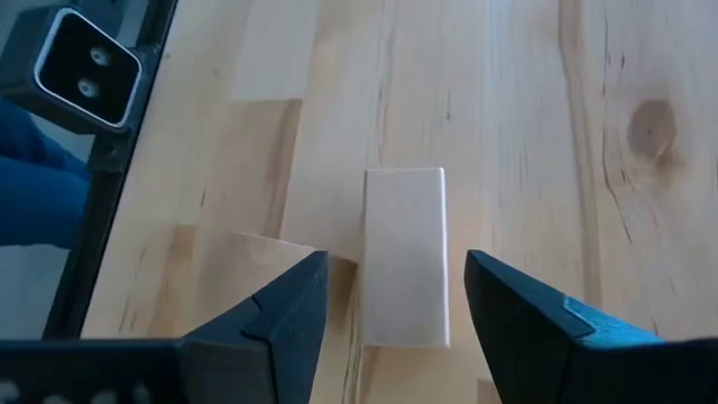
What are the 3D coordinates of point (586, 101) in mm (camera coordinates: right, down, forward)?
(95, -44, 156)

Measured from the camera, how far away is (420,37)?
182 millimetres

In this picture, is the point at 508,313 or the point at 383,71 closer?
the point at 508,313

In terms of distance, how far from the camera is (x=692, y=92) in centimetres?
14.8

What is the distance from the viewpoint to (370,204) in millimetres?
130

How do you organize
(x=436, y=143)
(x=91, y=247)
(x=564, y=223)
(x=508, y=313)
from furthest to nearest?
(x=91, y=247) → (x=436, y=143) → (x=564, y=223) → (x=508, y=313)

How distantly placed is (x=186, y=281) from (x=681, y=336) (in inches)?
7.84

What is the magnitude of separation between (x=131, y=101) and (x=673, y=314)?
26.2cm

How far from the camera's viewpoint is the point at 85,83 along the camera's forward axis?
16.9 centimetres

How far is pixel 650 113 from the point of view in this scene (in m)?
0.149

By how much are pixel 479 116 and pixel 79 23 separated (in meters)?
0.188

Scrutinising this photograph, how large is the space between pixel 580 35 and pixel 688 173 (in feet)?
0.247

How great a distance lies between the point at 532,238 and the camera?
5.70 inches

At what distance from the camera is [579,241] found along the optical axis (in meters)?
0.141

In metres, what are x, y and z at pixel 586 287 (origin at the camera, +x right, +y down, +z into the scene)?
(0.083, 0.032, 0.136)

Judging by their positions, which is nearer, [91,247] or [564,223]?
[564,223]

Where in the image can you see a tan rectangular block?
[404, 253]

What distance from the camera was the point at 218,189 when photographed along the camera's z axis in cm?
18.0
